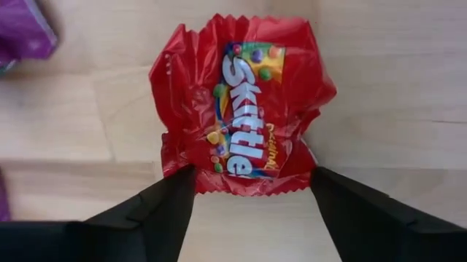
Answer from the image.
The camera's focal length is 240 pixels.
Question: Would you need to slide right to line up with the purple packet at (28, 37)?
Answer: No

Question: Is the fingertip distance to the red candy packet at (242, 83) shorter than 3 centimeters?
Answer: No

